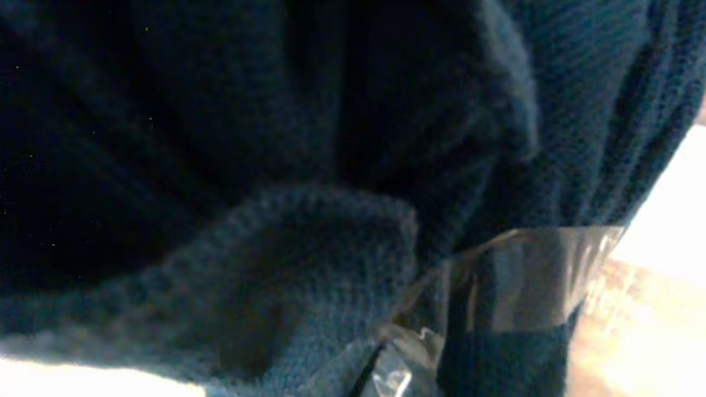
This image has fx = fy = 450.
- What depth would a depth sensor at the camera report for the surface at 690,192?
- 8.5 in.
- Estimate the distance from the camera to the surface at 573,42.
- 3.8 in.
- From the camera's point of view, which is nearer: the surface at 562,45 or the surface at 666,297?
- The surface at 562,45.
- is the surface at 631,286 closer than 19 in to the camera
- Yes.
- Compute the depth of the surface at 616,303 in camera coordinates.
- 9.2 in.
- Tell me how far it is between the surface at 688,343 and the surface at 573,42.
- 8.2 in.
